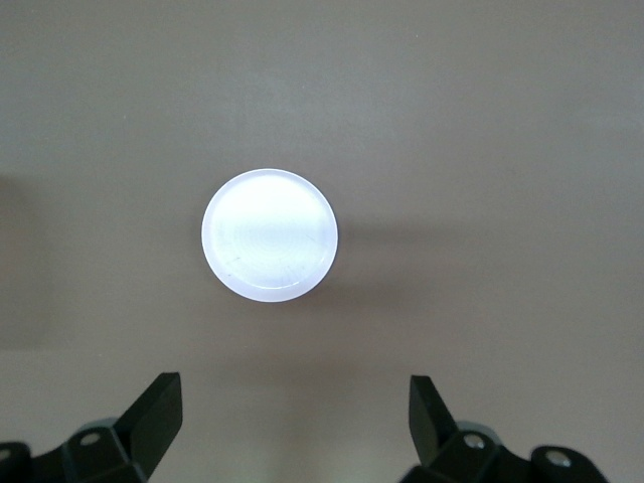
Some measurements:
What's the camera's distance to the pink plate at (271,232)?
It's 54.0 cm away.
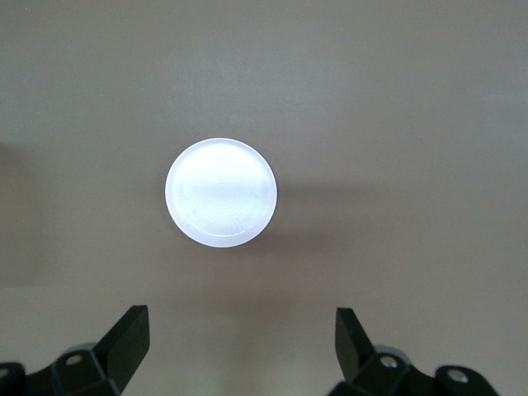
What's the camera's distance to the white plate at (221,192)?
It's 54.0 cm away.
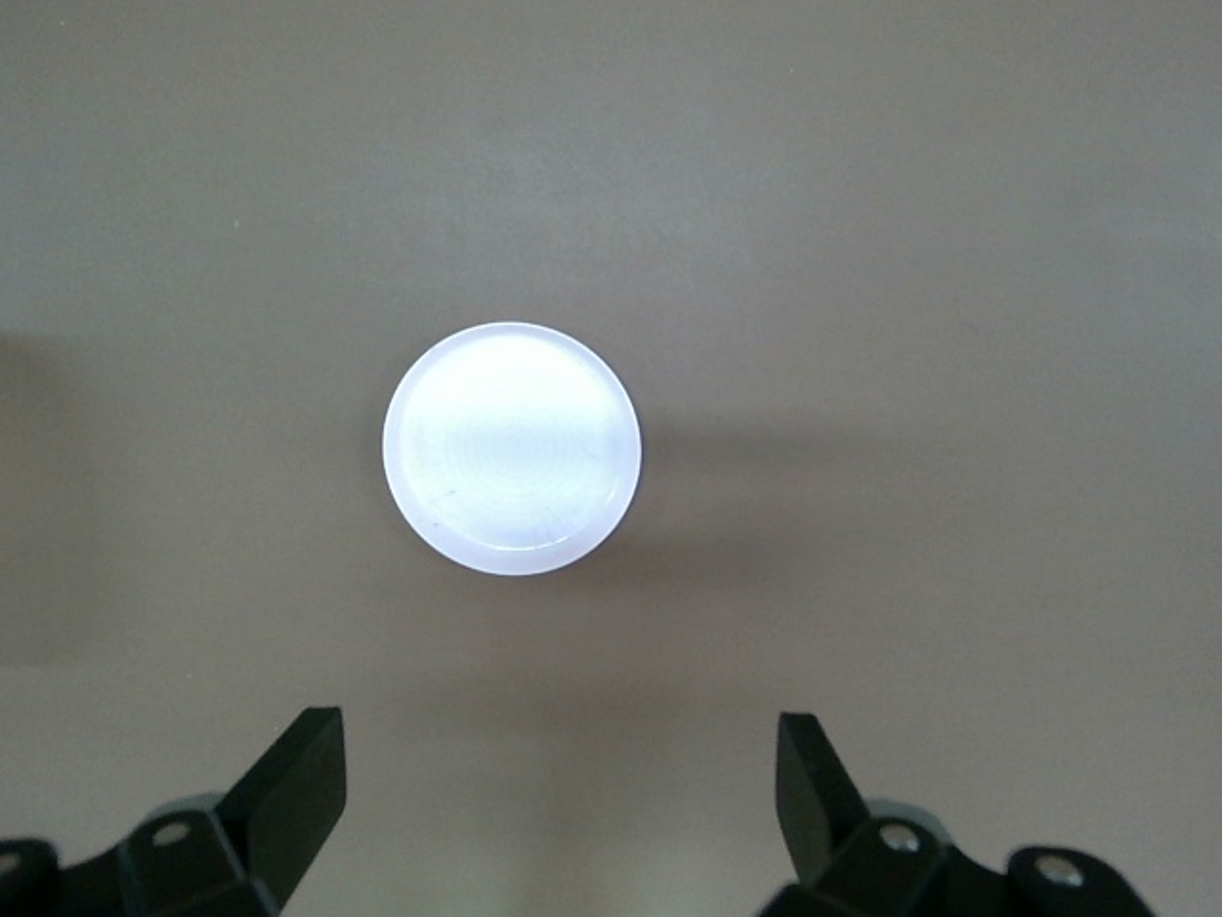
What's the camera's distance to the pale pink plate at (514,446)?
It's 54.0 cm away.
